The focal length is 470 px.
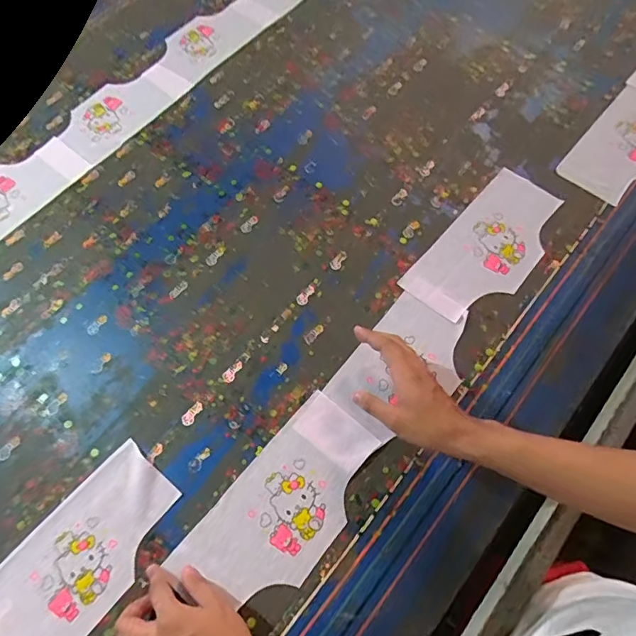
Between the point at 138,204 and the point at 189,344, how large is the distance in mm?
282

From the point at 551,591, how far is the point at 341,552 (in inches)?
9.62

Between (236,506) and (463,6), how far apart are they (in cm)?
100.9

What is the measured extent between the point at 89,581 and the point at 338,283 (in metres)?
0.492

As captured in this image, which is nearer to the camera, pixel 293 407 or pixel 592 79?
pixel 293 407

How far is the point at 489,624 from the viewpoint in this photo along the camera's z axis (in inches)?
19.76

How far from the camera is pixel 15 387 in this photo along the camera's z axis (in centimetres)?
65.7

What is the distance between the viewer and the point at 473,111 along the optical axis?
0.843 meters

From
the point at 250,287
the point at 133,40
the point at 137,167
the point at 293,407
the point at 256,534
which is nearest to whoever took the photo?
the point at 256,534

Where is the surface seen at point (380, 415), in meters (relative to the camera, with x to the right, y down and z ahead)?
(0.071, 0.110, 0.527)

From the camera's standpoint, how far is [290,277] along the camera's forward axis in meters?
0.709

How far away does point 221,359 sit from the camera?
2.157 ft

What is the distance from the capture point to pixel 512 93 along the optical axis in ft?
2.795

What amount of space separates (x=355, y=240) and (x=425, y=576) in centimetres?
46.5

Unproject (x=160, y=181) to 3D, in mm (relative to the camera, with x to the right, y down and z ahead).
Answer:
(-269, -234, 805)

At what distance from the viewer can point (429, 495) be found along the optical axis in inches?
22.58

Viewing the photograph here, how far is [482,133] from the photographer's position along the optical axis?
32.51 inches

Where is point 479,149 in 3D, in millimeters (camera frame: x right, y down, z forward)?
(277, -289, 805)

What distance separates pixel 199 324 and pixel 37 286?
0.272m

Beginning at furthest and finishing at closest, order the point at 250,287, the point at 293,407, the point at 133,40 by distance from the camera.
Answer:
the point at 133,40, the point at 250,287, the point at 293,407

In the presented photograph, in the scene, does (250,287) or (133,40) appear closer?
(250,287)

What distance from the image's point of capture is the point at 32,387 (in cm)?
65.7

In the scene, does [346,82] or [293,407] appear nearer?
[293,407]
